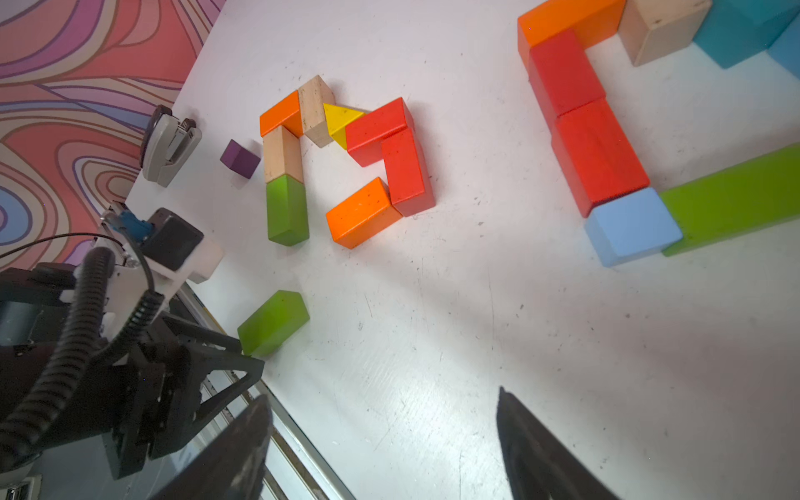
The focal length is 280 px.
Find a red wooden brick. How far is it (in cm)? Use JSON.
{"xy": [604, 172], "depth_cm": 16.7}
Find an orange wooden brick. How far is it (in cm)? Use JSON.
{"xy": [365, 214], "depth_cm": 23.9}
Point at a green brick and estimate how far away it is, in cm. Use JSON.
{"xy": [279, 318], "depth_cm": 25.9}
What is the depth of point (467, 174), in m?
0.236
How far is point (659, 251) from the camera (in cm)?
16.7
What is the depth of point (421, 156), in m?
0.241
